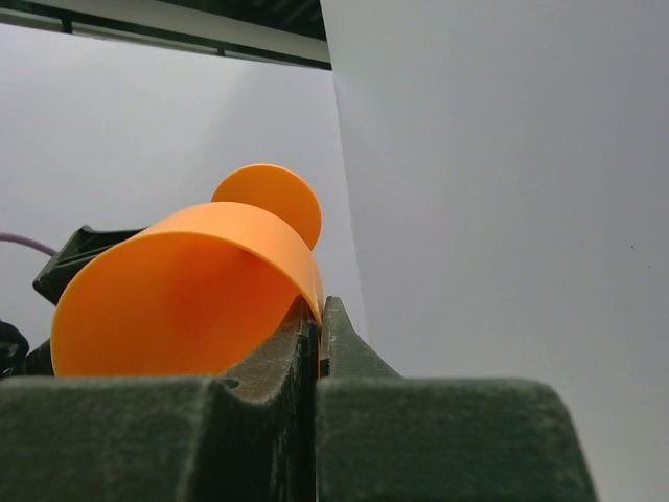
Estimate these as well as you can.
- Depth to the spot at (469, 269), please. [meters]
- 0.723 m.
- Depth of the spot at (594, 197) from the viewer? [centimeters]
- 54.2 cm.
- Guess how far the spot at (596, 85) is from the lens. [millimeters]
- 515 mm.
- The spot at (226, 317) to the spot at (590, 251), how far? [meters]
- 0.548 m.
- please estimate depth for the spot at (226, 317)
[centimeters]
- 18.6 cm.
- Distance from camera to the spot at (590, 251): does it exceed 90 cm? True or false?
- False.
